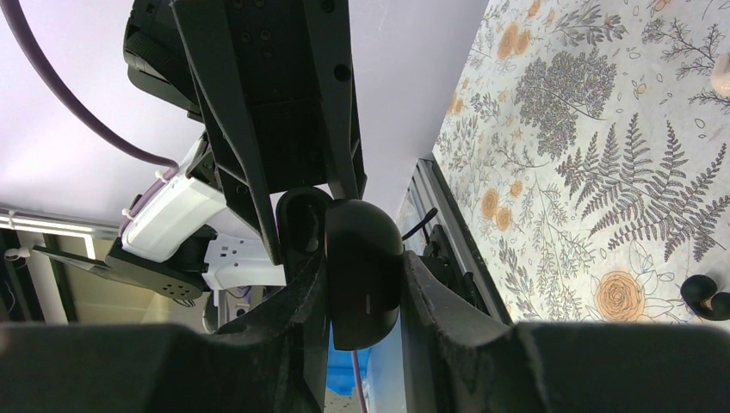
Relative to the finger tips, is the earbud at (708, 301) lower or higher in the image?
lower
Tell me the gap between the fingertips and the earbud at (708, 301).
21.1cm
